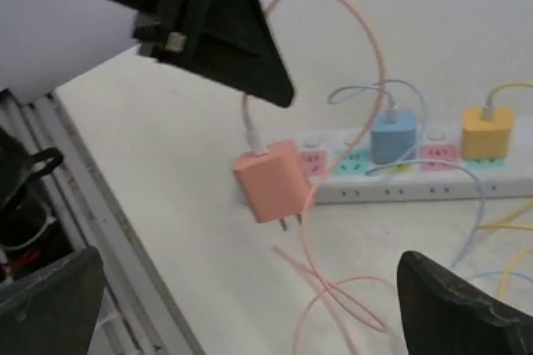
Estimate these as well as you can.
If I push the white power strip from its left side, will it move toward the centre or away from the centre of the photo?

away from the centre

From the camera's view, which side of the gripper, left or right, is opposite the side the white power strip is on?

left

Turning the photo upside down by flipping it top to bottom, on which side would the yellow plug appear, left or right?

right

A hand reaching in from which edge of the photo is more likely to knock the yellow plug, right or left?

right

